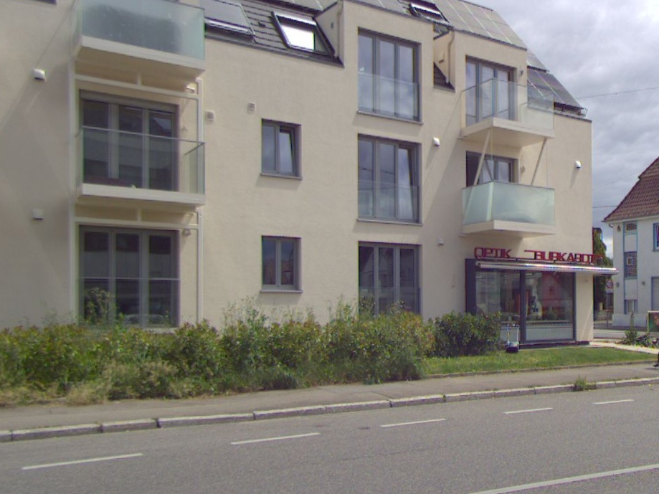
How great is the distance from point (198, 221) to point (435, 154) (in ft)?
23.0

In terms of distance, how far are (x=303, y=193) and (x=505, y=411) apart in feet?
32.1

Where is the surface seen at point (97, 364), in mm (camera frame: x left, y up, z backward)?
(3568, -1791, -11832)

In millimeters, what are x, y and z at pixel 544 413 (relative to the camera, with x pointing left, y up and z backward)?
(-3083, -2306, -9740)

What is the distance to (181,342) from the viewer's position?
12.5 meters

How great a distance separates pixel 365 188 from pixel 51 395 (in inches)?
415

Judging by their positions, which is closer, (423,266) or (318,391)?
(318,391)

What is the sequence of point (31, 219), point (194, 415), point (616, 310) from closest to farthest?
point (194, 415) < point (31, 219) < point (616, 310)

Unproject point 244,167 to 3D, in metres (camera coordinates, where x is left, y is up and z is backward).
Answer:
(1.97, 1.81, -17.74)

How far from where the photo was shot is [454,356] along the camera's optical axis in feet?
52.5

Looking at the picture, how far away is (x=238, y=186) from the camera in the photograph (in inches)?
694

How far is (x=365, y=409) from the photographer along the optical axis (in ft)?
34.7

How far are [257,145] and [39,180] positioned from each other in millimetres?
4852

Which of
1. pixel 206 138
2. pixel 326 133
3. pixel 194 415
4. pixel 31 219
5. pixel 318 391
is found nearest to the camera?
pixel 194 415

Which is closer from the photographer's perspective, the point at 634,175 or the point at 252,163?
the point at 252,163

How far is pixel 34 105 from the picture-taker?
15871mm

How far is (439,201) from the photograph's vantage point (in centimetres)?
2021

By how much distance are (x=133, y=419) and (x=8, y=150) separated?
8.03m

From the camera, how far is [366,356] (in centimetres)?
1361

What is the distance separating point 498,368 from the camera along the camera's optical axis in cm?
1478

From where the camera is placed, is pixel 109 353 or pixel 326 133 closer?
pixel 109 353

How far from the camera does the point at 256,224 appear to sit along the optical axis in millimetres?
17756

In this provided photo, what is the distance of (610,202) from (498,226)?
29.8 metres
